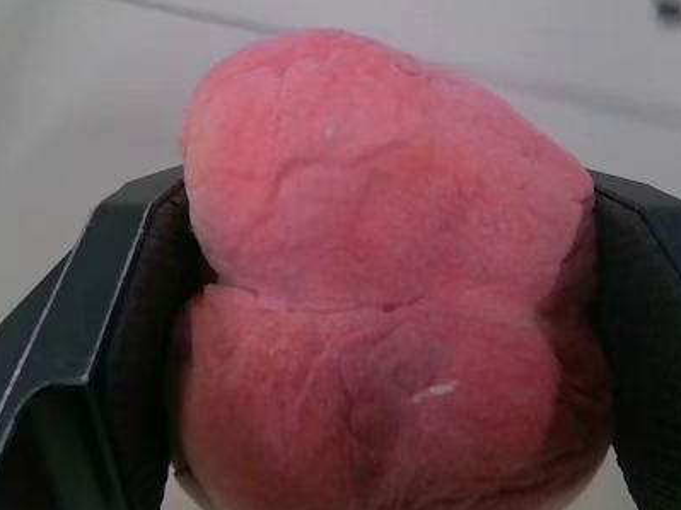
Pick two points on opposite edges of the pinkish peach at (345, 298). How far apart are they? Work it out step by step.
True size ≈ 4.5 cm
Endpoints: (193, 298), (586, 298)
Apparent size = 586 − 193 = 393 px
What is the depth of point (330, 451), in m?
0.062
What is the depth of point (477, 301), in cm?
7.0
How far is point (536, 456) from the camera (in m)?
0.068
